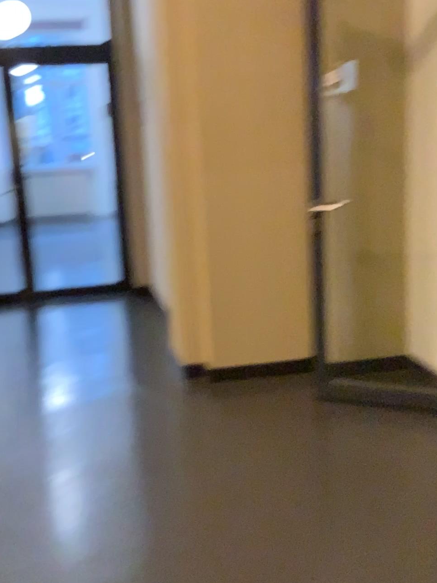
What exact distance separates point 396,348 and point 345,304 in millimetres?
451

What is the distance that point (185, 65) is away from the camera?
4.02 metres

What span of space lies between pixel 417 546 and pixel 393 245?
1897 mm

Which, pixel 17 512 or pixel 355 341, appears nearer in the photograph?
pixel 17 512

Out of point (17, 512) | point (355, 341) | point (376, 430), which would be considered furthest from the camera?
point (355, 341)

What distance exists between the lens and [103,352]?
4.69 meters

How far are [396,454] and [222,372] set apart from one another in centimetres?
135

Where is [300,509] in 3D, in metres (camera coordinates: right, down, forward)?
(0.32, 0.83, 2.83)

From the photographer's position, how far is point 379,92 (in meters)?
4.06

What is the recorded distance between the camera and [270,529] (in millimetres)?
2687

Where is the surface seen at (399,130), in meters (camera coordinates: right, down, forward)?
(0.98, -0.88, 3.99)

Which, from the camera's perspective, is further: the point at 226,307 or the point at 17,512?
the point at 226,307

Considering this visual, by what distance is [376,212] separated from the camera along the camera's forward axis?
4053 mm

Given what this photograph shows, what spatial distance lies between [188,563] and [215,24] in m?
2.81

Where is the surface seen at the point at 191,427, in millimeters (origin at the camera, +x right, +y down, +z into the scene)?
(-133, 673, 3641)

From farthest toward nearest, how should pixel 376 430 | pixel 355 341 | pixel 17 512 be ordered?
pixel 355 341, pixel 376 430, pixel 17 512

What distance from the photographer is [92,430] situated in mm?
3637

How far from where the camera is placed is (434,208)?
3.98 m

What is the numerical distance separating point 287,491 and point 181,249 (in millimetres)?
1698

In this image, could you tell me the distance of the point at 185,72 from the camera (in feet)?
13.2

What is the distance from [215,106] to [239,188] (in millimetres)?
474

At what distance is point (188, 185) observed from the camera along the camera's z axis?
415 centimetres
